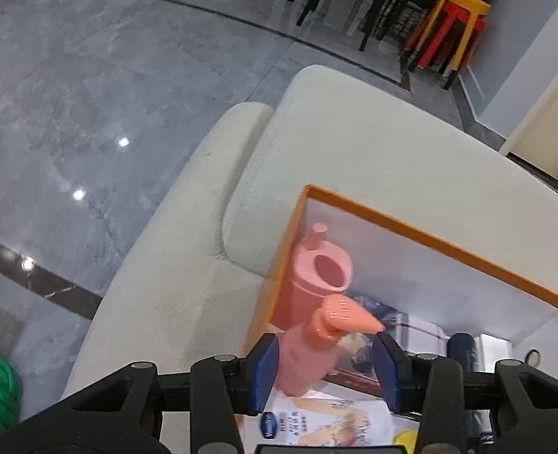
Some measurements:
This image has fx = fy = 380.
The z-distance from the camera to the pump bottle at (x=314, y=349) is 9.1 in.
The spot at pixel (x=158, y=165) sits 37.0 in from the camera.
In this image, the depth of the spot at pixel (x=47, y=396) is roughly 20.5 in.
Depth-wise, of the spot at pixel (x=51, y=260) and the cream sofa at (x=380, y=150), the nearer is the cream sofa at (x=380, y=150).
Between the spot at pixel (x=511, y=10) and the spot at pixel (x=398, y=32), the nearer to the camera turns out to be the spot at pixel (x=511, y=10).
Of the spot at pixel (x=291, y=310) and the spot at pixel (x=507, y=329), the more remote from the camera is the spot at pixel (x=507, y=329).
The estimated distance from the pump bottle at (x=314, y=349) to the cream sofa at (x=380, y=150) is 9.7 in.
